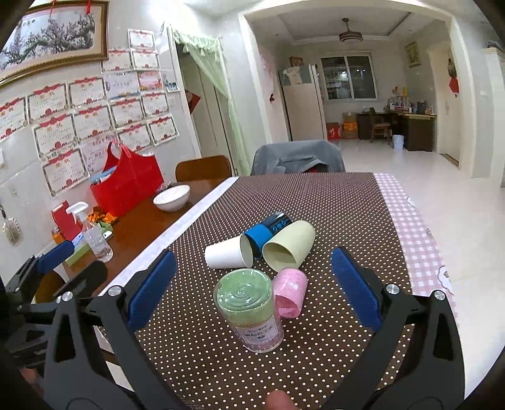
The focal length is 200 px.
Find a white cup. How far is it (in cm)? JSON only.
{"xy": [234, 252], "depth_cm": 37.3}
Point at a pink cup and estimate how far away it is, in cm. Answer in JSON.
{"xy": [290, 282], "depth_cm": 27.8}
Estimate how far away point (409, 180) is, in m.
1.93
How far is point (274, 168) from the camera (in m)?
1.06
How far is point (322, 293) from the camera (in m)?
0.30
